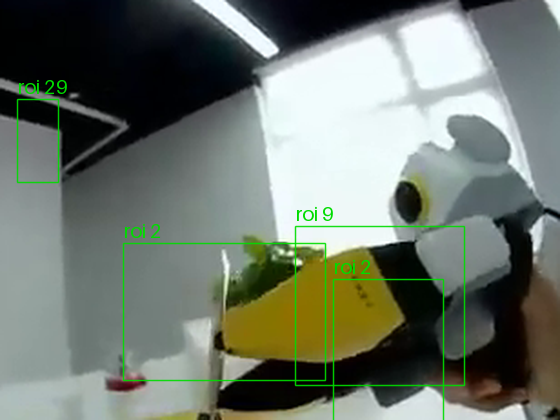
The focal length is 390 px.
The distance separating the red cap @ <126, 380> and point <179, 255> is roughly 2.62 meters.
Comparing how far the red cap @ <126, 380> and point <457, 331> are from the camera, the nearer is point <457, 331>.
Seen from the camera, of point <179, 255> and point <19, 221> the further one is point <179, 255>.
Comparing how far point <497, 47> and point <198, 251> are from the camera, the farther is point <198, 251>.
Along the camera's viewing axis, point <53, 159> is 2.73 meters out.
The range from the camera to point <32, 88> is 2.23 meters.
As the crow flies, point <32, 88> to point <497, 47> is 3.25 meters.
